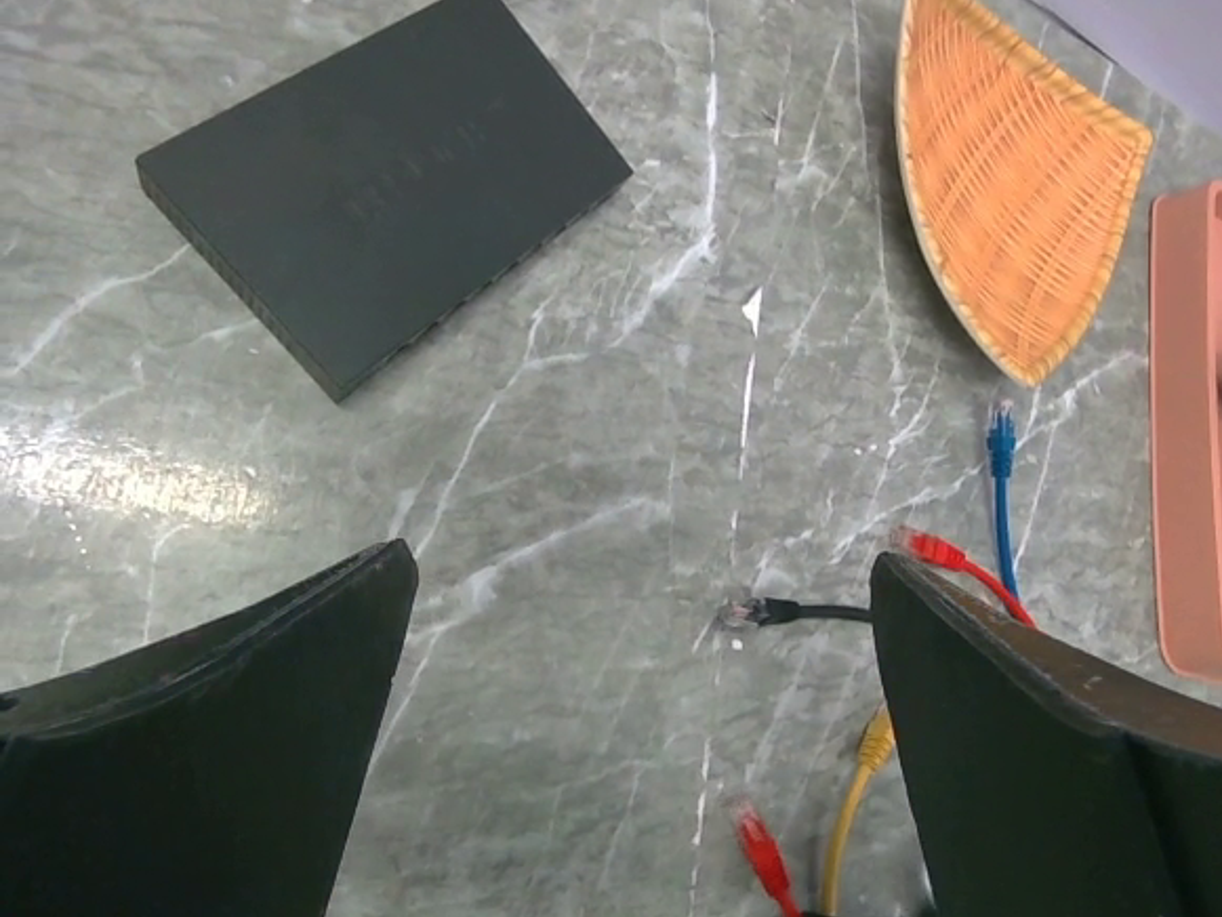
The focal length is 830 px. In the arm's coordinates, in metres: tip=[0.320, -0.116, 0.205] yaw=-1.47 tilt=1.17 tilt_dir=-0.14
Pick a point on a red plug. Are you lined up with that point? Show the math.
Red plug: at (760, 846)
Where the gripper would land if lowered vertically: (412, 608)
Offset right in the image ≈ 0.157 m
Offset up in the image ≈ -0.097 m
Image right, in the arm's axes = (cos(yaw), sin(yaw)) = (cos(-1.47), sin(-1.47)) = (0.101, -0.995)
Image up, in the arm's axes = (-sin(yaw), cos(yaw)) = (0.995, 0.101)
Move = offset right × image right + offset up × image up = 0.157 × (0.101, -0.995) + (-0.097) × (0.995, 0.101) = (-0.081, -0.166) m
Target = tip + move = (0.320, -0.116) + (-0.081, -0.166) = (0.239, -0.282) m
Distance to move = √((-0.081)² + (-0.166)²) = 0.185 m
Lined up (within 0.02 m)? 0.185 ≥ 0.02, so no
